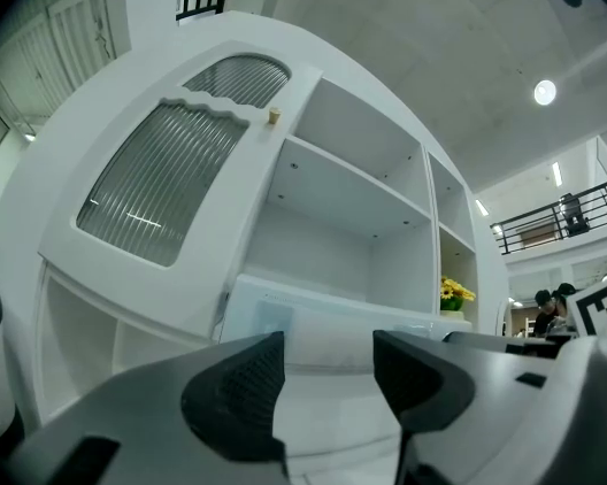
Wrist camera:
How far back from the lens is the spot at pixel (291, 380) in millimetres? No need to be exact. About 398 mm
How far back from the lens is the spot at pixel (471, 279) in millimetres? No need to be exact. About 422 mm
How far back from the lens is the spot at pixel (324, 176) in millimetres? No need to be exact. About 353 mm
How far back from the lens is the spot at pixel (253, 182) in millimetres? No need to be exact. About 231 mm
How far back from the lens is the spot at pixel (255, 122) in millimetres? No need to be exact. About 259 mm
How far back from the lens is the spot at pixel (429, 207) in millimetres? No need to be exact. About 389 mm
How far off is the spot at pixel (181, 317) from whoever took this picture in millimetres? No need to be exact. About 163 mm
